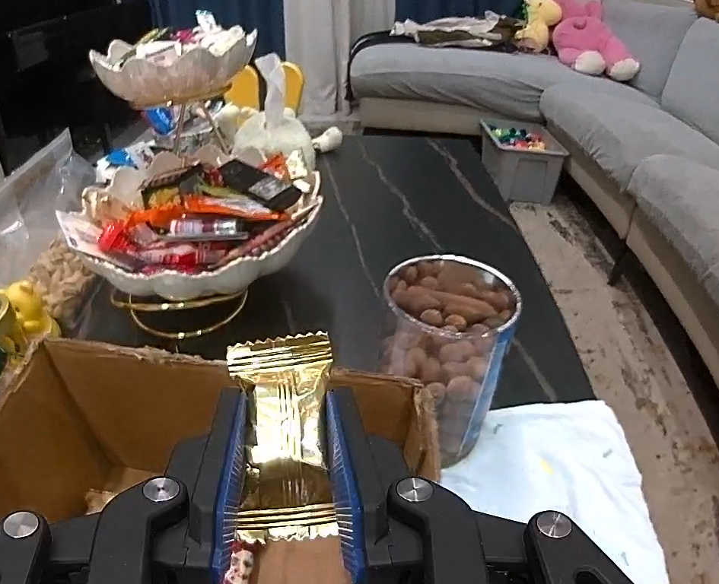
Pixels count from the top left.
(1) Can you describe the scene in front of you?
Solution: My gripper is holding a shiny gold wrapped item above an open cardboard box on a dark, veined table. Nearby are a tiered stand full of wrapped snacks and a clear container of brown, rounded pieces. A grey sofa with plush toys on it is in the background.
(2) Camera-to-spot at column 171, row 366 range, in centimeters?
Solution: ~24.2 centimetres.
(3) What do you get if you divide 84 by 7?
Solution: Dividing 84 by 7 gives 12.
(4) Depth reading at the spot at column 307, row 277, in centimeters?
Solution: ~56.3 centimetres.
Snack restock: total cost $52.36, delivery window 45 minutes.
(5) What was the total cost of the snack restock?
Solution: The total cost of the snack restock was $52.36.
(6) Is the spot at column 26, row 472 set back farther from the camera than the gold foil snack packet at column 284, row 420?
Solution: Yes.
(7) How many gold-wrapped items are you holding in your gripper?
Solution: Just one
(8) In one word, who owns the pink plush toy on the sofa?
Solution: Unknown
